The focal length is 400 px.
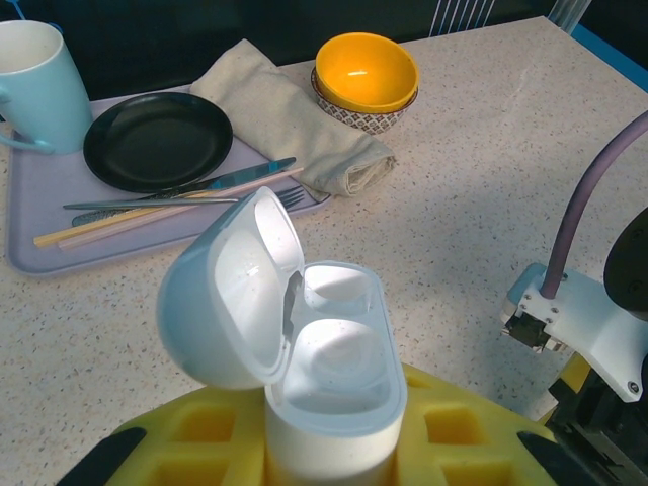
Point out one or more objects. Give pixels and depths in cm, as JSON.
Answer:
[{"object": "smooth white charging case", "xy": [334, 354], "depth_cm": 6.9}, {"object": "tray", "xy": [41, 213], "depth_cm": 37.1}]

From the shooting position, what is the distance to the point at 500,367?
0.33 meters

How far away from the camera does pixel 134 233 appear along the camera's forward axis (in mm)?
369

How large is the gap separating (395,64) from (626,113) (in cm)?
35.3

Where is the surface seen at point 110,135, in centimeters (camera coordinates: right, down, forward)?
(-22.5, -11.3, 41.2)

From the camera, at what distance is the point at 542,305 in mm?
209

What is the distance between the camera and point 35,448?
27.2 centimetres

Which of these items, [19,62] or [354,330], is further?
[19,62]

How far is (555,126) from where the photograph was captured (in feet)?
1.68

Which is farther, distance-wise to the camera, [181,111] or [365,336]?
[181,111]

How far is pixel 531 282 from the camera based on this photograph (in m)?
0.21

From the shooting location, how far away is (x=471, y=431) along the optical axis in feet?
0.22

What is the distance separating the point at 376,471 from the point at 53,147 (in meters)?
0.46

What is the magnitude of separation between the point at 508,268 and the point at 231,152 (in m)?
0.31

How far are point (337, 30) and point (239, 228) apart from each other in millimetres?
554

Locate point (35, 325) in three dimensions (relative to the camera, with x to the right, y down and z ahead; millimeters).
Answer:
(-235, 68, 318)

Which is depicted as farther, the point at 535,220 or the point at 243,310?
the point at 535,220

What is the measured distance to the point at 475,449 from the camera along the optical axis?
0.06 meters
